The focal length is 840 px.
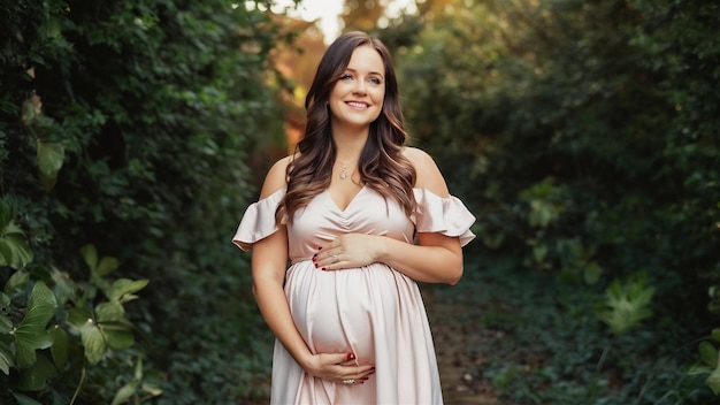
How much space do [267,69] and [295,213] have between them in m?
4.86

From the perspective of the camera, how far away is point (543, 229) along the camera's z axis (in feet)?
30.5

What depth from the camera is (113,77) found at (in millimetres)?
4141

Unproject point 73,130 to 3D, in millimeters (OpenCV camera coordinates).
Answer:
(-1268, -318, 3693)

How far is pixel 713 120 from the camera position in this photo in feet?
14.8

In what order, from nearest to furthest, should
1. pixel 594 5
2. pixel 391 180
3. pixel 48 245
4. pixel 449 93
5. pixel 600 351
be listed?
pixel 391 180, pixel 48 245, pixel 600 351, pixel 594 5, pixel 449 93

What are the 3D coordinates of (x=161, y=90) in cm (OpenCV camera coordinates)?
(-104, -59, 438)

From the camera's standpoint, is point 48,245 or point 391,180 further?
point 48,245

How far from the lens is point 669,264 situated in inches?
246

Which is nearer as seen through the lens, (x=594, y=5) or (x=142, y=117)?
(x=142, y=117)

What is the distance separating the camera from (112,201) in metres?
4.29

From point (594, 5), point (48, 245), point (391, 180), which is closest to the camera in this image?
point (391, 180)

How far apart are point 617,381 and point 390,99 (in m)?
3.64

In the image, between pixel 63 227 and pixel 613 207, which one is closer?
pixel 63 227

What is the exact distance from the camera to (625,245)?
7711 mm

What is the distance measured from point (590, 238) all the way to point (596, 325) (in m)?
1.93

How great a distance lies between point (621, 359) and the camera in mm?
5750

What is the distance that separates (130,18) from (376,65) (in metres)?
1.71

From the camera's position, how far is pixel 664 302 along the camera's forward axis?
616 centimetres

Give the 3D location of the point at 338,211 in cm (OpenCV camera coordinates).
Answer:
(-6, 3, 252)

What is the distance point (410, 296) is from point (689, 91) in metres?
2.95

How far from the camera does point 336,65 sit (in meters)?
2.56

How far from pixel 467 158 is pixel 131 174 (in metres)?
8.80
